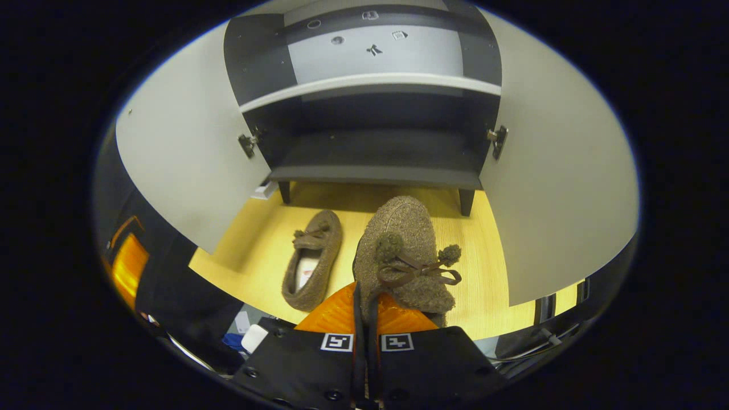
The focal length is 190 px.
distance from camera to pixel x=489, y=323?

Approx. 217 mm.

What's the depth to pixel x=333, y=324?

Approx. 80 mm.

Where along the depth axis is pixel x=494, y=301, counting from the camera?

Approx. 245 mm.

Which of the two, pixel x=415, y=124 or pixel x=412, y=179, is further from the camera?

Pixel x=415, y=124.

Please determine how far apart pixel x=415, y=124 and pixel x=333, y=324 are.

Approx. 522 mm.

From the camera, how far is pixel x=225, y=246?

Approx. 398 mm.

